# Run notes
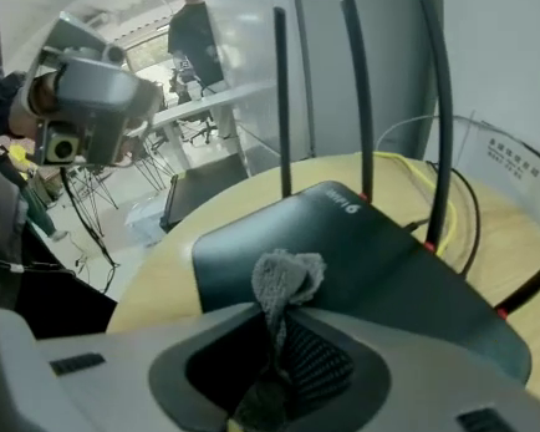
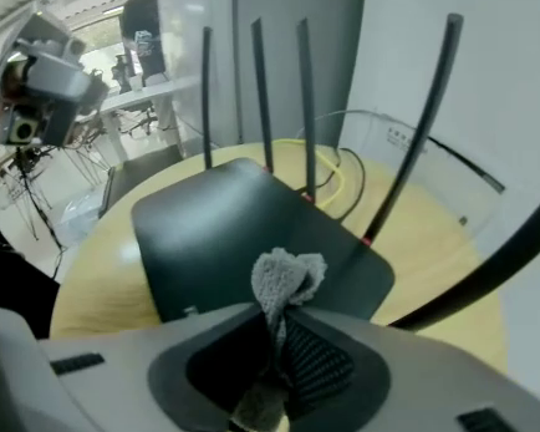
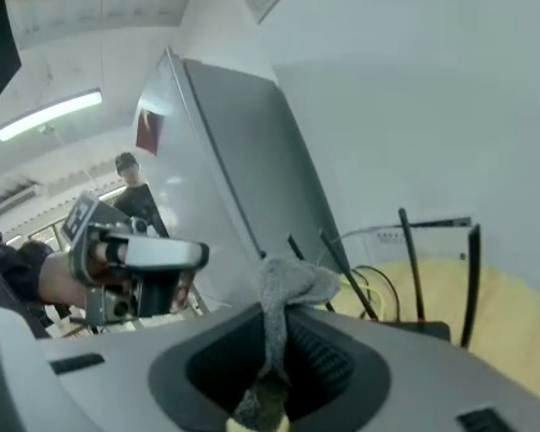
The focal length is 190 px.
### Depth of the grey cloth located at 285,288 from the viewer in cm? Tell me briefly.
10.2 centimetres or so.

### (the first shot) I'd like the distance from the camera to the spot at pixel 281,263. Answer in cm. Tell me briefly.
Around 10.4 centimetres.

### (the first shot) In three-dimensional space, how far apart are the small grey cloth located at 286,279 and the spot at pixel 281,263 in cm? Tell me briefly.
Roughly 0.9 centimetres in a straight line.

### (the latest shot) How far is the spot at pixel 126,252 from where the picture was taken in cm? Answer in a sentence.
It's roughly 16.5 centimetres from the lens.

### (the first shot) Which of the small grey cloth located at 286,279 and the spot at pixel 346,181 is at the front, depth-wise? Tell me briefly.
Looks like the small grey cloth located at 286,279.

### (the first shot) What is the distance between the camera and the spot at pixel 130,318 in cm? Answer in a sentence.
It's about 17.4 centimetres away.

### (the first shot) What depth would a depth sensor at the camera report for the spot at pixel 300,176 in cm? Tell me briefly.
Maybe 30.6 centimetres.

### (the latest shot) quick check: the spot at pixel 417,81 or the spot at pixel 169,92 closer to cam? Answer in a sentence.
That would be the spot at pixel 417,81.

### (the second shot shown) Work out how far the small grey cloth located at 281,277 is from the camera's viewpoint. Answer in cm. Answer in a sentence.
Its depth is about 10.0 centimetres.

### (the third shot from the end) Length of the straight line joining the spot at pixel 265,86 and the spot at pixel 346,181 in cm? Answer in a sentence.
That's roughly 28.5 centimetres.

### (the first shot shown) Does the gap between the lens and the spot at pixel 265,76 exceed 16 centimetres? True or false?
True.

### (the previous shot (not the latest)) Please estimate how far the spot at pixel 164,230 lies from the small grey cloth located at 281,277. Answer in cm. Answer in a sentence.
I get 13.8 centimetres.

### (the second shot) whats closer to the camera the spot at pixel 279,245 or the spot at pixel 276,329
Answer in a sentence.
The spot at pixel 276,329 sits closer.

